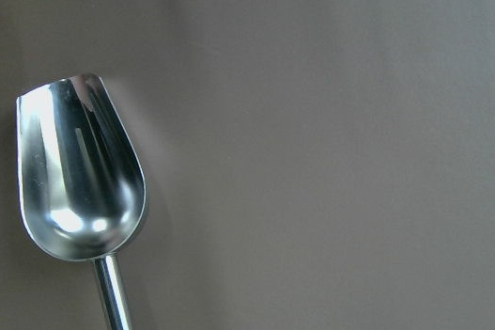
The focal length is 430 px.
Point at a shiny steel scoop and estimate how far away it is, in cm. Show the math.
Location: (82, 185)
Endpoints: (27, 229), (138, 226)
Size in the image = sqrt((138 - 27)**2 + (229 - 226)**2) = 111 px
Real size ~ 8.6 cm
Depth = focal length * real size / size in the image = 430 * 8.6 / 111 = 33.3 cm
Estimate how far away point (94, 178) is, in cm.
34.0
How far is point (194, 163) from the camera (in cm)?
35.8
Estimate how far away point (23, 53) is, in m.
0.351
